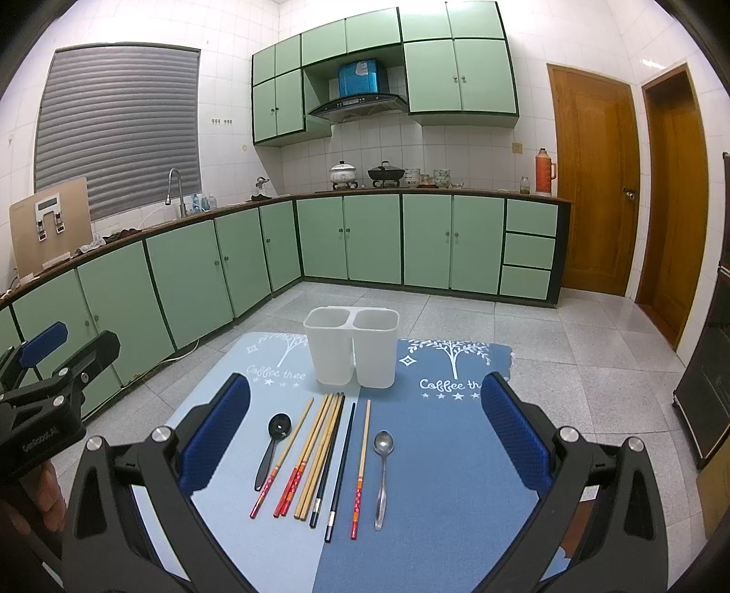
What's the white utensil holder at pixel (336, 330)'s width in m?

approx. 0.141 m

Please estimate how far the white utensil holder at pixel (336, 330) lies from the spoon at pixel (279, 425). Use m.

approx. 0.173 m

